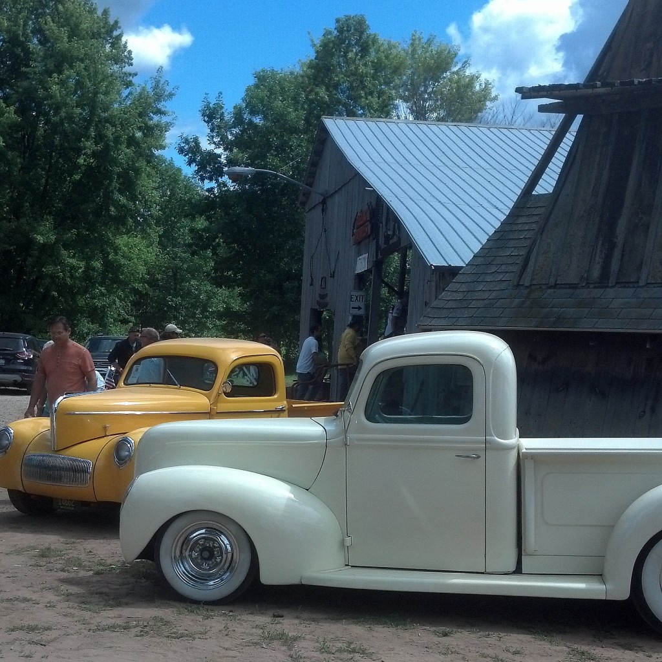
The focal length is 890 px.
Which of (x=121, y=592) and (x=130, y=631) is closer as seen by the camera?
(x=130, y=631)

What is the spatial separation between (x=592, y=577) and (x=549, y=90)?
674 cm

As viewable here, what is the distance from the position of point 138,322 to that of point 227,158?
21.8 metres

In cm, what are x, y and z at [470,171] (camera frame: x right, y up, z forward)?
(283, 324, 1816)

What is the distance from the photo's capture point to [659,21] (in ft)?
34.5

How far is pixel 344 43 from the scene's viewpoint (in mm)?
42875

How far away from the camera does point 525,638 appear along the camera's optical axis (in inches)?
194

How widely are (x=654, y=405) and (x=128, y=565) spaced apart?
5.78m

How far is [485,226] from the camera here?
48.3 feet

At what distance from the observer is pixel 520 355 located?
10.5 metres

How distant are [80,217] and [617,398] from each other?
28520 millimetres

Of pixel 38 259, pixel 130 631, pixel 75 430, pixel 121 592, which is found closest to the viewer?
pixel 130 631

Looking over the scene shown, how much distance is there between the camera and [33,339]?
25.0 m

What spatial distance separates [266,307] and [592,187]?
28.2 meters

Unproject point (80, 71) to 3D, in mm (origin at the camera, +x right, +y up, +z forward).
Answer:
(-9266, 9601, 33062)

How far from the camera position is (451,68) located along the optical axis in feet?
167

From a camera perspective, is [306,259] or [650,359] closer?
[650,359]

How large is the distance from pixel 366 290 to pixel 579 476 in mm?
31325

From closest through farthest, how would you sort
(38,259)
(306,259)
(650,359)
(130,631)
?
(130,631), (650,359), (306,259), (38,259)

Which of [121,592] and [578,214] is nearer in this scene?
[121,592]

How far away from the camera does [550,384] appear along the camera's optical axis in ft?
33.7

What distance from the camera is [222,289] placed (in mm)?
57969

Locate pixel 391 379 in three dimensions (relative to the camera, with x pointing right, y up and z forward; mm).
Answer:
(371, -296, 5492)
